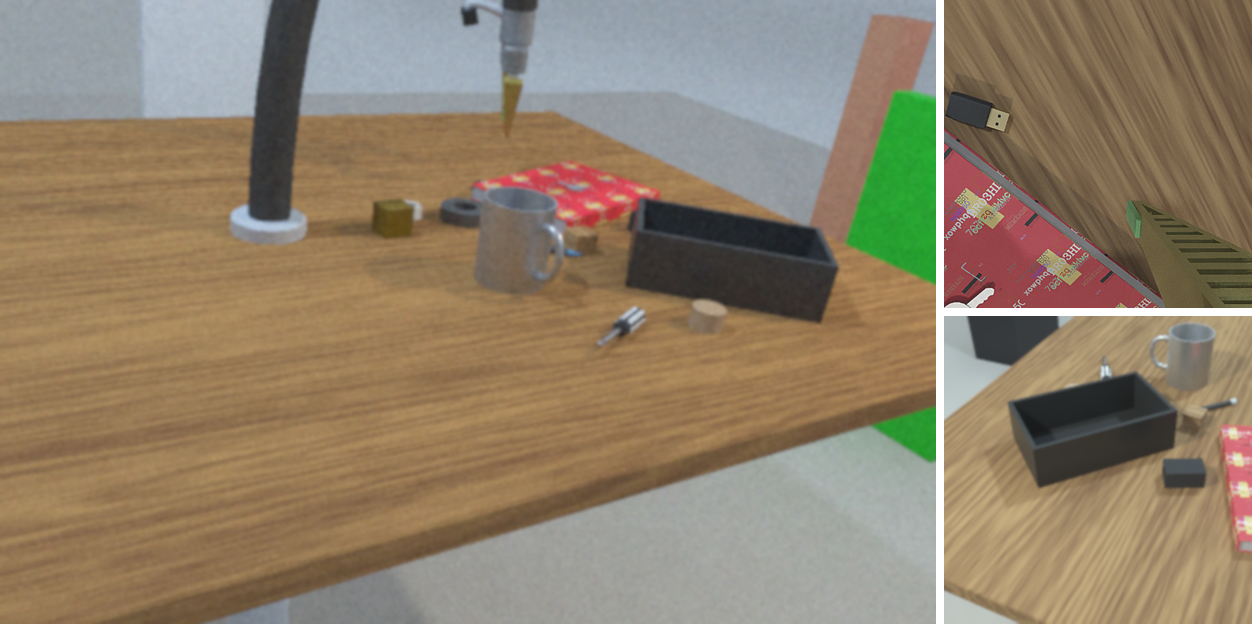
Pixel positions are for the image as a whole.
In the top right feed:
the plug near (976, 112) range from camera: 21 centimeters
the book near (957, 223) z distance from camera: 22 centimeters
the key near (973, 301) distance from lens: 23 centimeters
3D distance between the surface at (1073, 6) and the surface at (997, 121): 8 centimeters
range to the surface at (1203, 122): 24 centimeters
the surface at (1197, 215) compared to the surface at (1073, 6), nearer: The surface at (1073, 6)
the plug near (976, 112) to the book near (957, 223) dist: 7 centimeters
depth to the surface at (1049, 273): 24 centimeters
